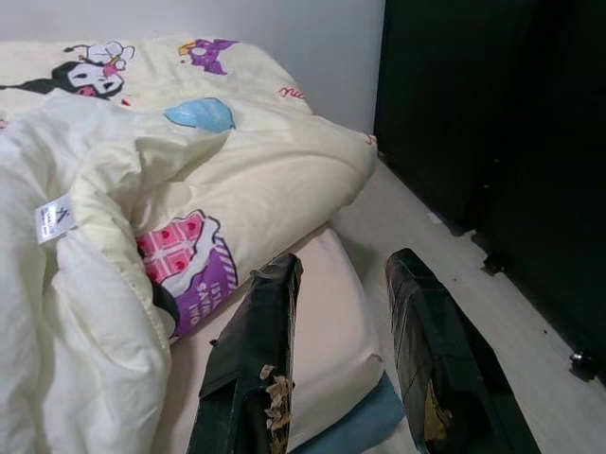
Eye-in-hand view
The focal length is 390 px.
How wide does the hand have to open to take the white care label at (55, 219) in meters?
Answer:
roughly 0.033m
